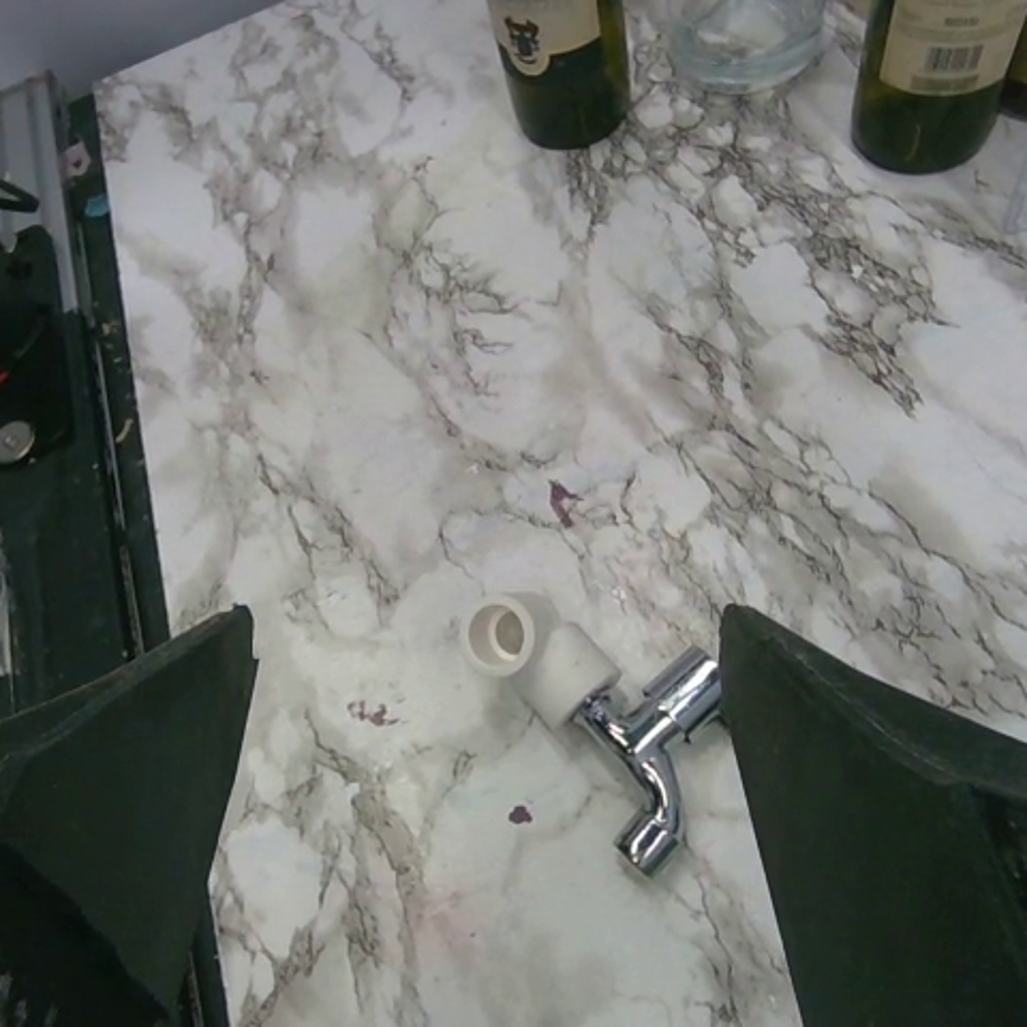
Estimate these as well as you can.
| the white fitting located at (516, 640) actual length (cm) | 5.4 |
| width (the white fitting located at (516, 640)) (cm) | 3.1 |
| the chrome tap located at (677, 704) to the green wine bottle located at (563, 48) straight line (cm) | 35.6 |
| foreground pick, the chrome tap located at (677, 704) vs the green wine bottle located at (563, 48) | chrome tap |
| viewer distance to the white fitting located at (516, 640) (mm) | 341 |
